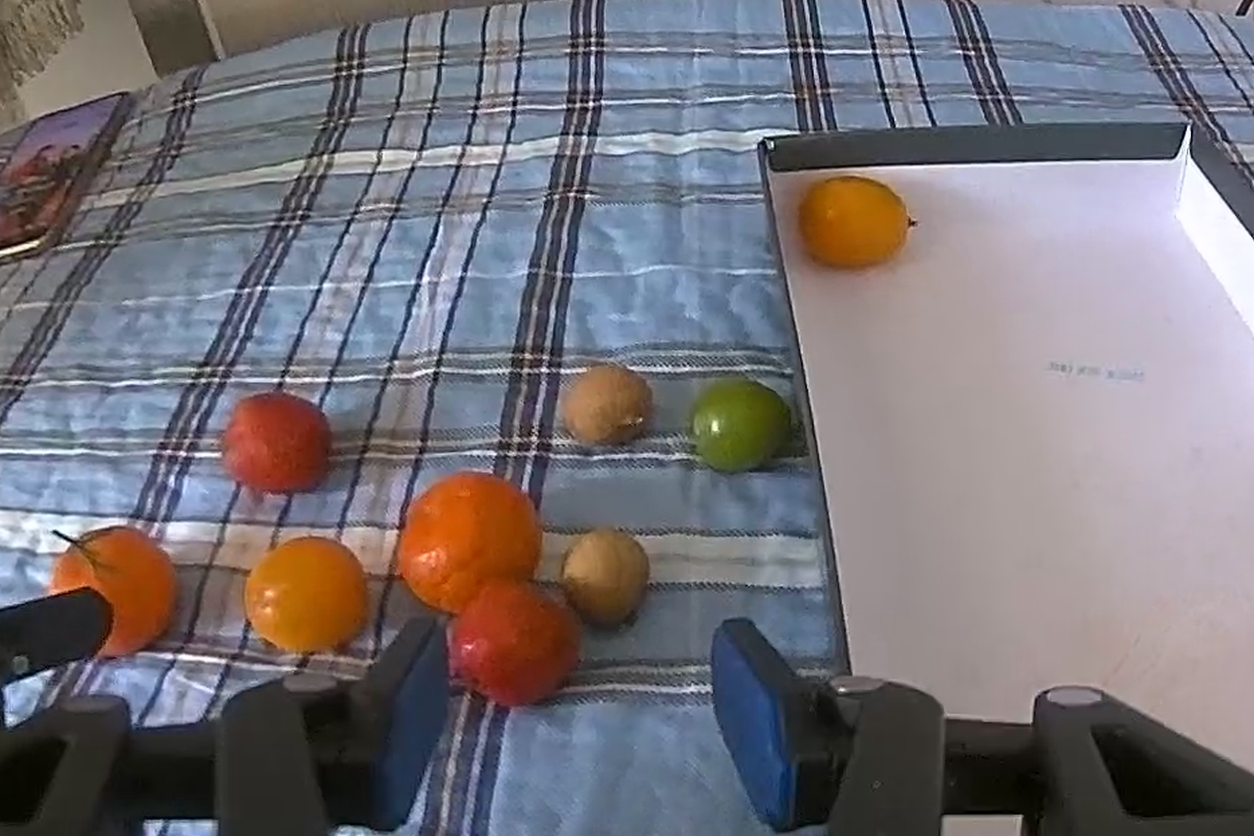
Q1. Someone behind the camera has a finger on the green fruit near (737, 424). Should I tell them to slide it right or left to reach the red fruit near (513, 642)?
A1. left

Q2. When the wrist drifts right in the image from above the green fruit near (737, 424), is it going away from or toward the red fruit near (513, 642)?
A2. away from

